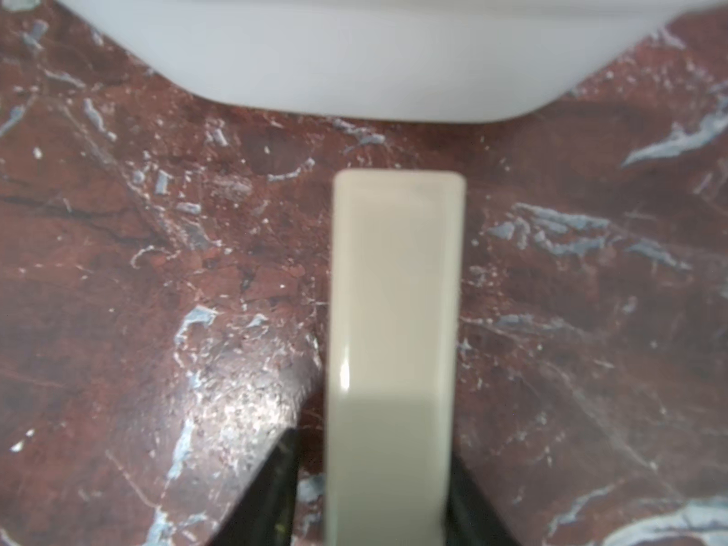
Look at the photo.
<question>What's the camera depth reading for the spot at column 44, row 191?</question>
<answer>approximately 4.0 inches</answer>
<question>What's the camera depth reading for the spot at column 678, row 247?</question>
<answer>approximately 3.8 inches</answer>
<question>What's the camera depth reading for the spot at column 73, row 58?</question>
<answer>approximately 3.9 inches</answer>
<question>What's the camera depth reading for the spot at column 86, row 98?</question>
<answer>approximately 3.9 inches</answer>
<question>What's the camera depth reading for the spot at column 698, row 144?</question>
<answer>approximately 3.7 inches</answer>
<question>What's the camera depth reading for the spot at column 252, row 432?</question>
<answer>approximately 4.0 inches</answer>
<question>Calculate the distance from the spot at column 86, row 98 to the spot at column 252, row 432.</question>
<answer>approximately 4.6 inches</answer>
